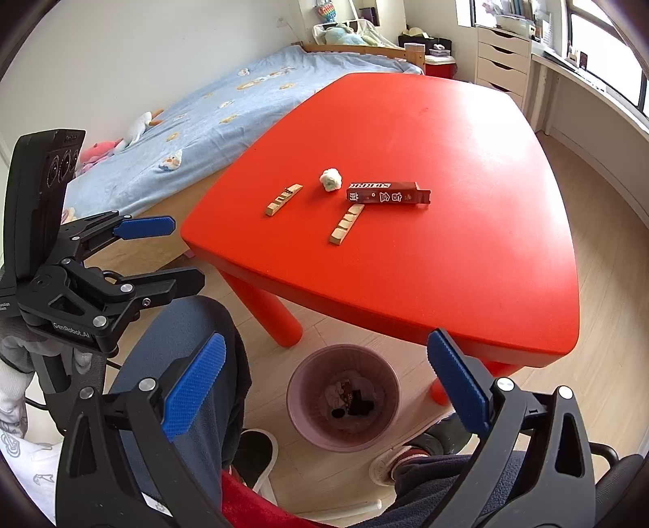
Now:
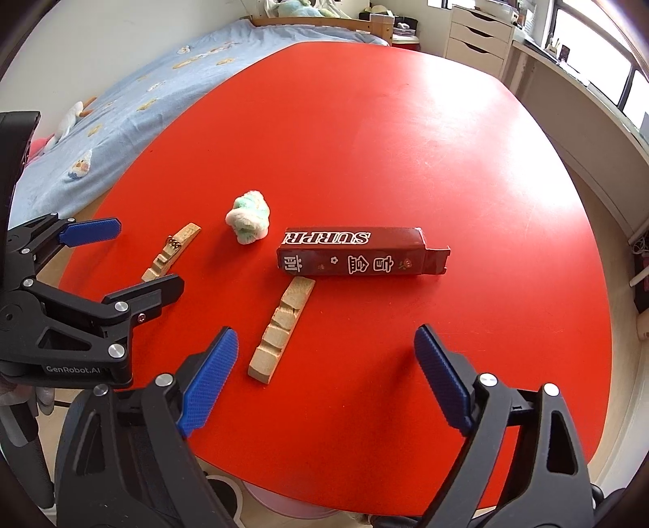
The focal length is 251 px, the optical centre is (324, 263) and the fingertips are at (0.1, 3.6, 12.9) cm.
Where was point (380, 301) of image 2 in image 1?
[396, 213]
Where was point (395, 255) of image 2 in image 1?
[402, 192]
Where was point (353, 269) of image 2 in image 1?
[382, 199]
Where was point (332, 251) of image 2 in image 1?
[372, 190]
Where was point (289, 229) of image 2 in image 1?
[352, 182]
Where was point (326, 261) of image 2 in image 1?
[369, 195]
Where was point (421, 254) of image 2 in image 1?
[415, 193]
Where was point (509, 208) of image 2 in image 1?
[481, 178]
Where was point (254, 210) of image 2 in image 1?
[334, 175]
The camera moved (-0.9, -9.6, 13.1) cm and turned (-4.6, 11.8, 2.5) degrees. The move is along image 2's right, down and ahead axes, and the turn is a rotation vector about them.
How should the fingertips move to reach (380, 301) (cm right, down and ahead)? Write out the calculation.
In image 1: (396, 213)
Lens distortion: small
Corrected for the turn = (396, 213) rotated by (4.6, -11.8, -2.5) degrees = (341, 192)
Disparity in y = 192 - 301 = -109 px
Pixels from centre = 192 - 263 = -71 px
Depth = (focal length * move down - pixels from centre * move ahead) / disparity = (251 * (-9.6) - (-71) * 13.1) / (-109) = (-2409.6 - (-930.1)) / (-109) = -1479.5 / (-109) = 13.6 cm
Right of the camera = (x - centre x) * depth / focal length = (380 - 324) * 13.6 / 251 = 3.0 cm
Down from the camera = (y - centre y) * depth / focal length = (301 - 263) * 13.6 / 251 = 2.1 cm
From the fingertips = (right, down, depth) - fingertips = (3.0, 2.1, 13.6) - (0.1, 3.6, 12.9) = (2.9, -1.5, 0.7) cm
Would the fingertips close on that exact spot? maybe
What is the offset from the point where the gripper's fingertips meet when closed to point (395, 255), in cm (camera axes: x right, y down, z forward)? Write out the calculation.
In image 1: (402, 192)
Lens distortion: too large to triangulate
Depth: about 12.7 cm
Right of the camera = (x - centre x) * depth / focal length = (395 - 324) * 12.7 / 251 = 3.6 cm
Down from the camera = (y - centre y) * depth / focal length = (255 - 263) * 12.7 / 251 = -0.4 cm
From the fingertips = (right, down, depth) - fingertips = (3.6, -0.4, 12.7) - (0.1, 3.6, 12.9) = (3.5, -4.0, -0.2) cm
Would the fingertips close on that exact spot? no
